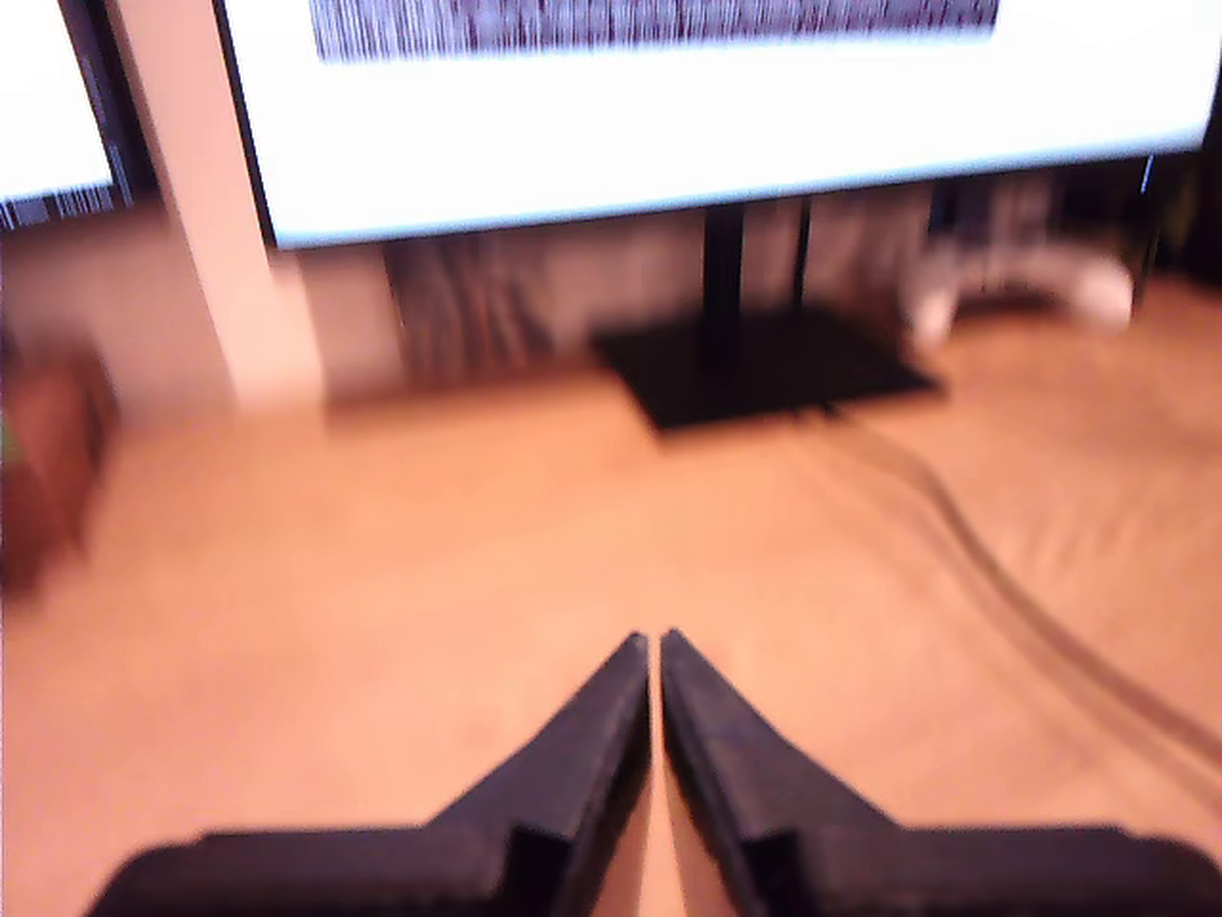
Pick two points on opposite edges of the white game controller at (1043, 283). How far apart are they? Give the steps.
Physical size ≈ 15.4 cm
Edge pixels: (899, 297), (1131, 276)
Size in the image = √((1131 − 899)² + (297 − 276)²) = 233 px
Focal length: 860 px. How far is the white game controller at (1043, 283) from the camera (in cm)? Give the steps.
Distance = focal length × physical size / size in the image = 860 × 15.4 / 233 = 56.8 cm
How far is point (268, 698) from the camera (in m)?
0.307
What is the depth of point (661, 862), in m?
0.247
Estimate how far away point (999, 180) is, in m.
0.506
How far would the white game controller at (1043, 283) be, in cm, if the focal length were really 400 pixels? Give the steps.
Distance = focal length × physical size / size in the image = 400 × 15.4 / 233 = 26.4 cm
